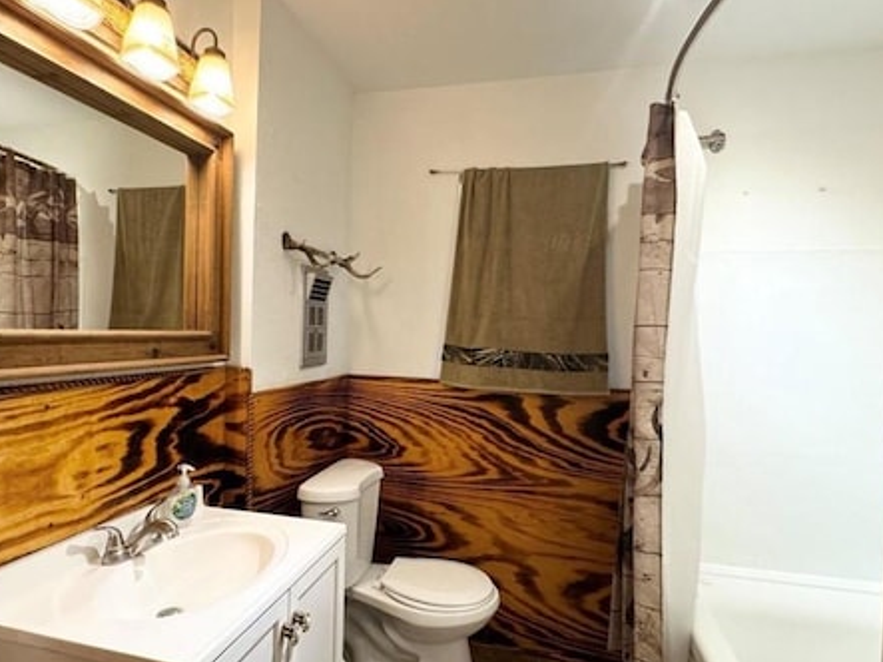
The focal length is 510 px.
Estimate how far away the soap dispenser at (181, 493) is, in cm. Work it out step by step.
Endpoints: (193, 466), (168, 519)
Actual size ≈ 14.7 cm
Size in pixels = sqrt((193 - 168)^2 + (519 - 466)^2) = 59 px
Distance = focal length * actual size / size in pixels = 510 * 14.7 / 59 = 127.1 cm
